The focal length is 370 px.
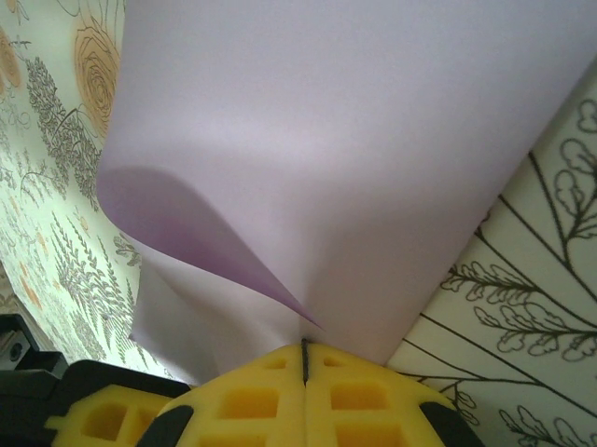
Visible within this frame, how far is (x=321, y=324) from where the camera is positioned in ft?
0.279

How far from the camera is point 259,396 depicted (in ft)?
0.232

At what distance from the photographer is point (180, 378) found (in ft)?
0.493

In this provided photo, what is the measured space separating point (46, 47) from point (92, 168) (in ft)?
0.162

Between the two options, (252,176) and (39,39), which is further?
(39,39)

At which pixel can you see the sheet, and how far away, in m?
(355, 139), 0.063 m

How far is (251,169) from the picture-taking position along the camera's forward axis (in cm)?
8.3

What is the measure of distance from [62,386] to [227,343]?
49 mm

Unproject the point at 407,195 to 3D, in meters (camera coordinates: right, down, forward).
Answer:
(0.018, -0.005, 0.060)

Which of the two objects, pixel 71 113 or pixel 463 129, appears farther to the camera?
pixel 71 113

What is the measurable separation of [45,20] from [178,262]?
10.7 cm

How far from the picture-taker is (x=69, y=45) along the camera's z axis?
12.8cm

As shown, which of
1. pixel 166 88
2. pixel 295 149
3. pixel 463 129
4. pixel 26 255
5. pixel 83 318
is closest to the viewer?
pixel 463 129

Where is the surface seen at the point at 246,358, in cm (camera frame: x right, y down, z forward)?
(-1.7, 4.3, 11.4)

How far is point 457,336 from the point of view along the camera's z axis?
0.208ft

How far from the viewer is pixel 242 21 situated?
0.234 feet

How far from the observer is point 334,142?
0.217ft

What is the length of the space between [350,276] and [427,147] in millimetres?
31
